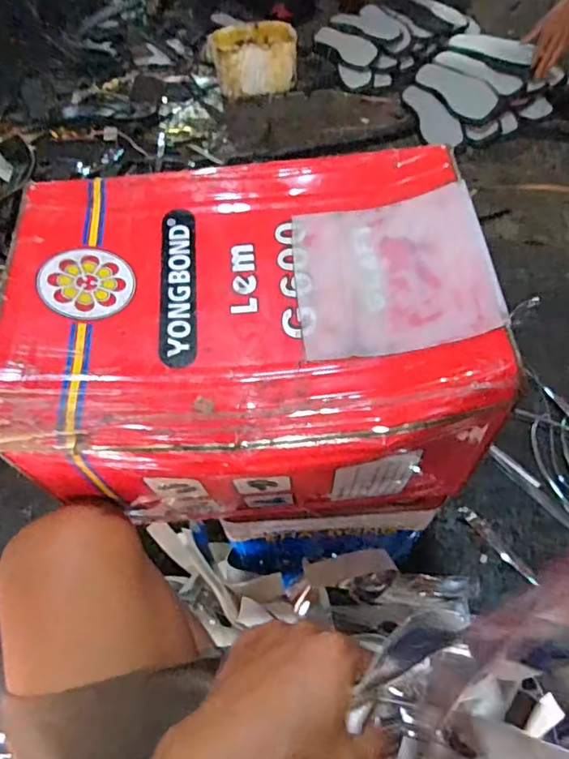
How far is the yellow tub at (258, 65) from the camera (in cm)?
133.2
